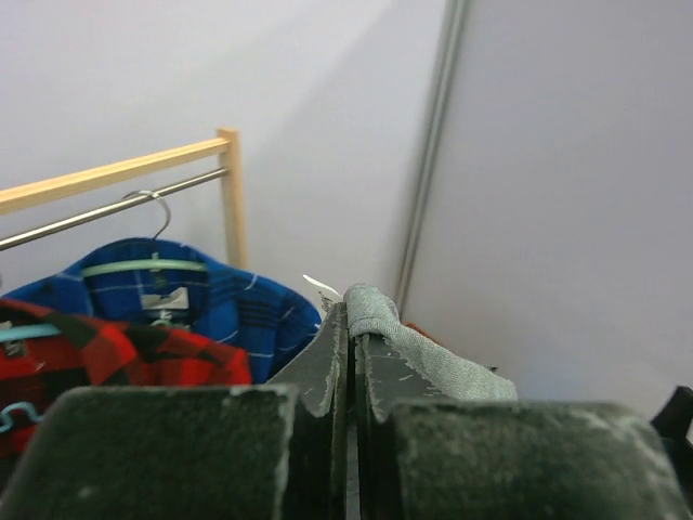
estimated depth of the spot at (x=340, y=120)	80 centimeters.
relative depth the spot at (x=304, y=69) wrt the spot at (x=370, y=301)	57 centimeters.
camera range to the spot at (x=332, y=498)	7 centimeters.
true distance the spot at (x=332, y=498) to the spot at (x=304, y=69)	73 centimeters.
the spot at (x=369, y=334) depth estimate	11 centimeters.
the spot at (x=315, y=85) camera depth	73 centimeters.
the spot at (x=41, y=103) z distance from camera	49 centimeters.
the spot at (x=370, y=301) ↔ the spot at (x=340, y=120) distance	72 centimeters.
